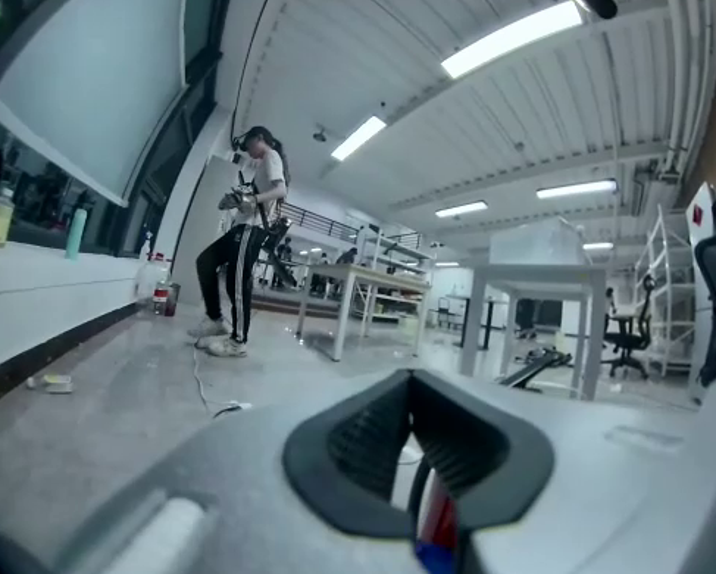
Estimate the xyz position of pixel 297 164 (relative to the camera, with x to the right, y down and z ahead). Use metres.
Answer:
(-1.246, -2.343, 3.935)

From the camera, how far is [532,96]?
131.5cm

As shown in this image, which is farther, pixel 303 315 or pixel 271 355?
pixel 303 315

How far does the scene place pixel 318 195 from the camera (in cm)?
551.3

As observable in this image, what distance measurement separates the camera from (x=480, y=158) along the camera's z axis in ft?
8.489

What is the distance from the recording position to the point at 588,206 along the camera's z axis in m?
2.581

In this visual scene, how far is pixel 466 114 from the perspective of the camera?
190.5cm

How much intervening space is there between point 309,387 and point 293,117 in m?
3.375

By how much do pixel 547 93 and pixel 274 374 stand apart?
334.5cm

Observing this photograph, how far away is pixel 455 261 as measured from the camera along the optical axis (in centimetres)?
455.5

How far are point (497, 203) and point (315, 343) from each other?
410.6 cm

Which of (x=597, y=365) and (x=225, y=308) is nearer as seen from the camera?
(x=597, y=365)

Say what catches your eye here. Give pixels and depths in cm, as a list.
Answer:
- standing person (249, 242): 135.3 cm

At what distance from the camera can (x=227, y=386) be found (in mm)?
952

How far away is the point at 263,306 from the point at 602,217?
6.200m

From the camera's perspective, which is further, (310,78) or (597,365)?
(310,78)

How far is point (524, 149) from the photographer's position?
2081 mm

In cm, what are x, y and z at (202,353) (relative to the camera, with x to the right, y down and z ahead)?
(-92.6, 40.4, 121.0)
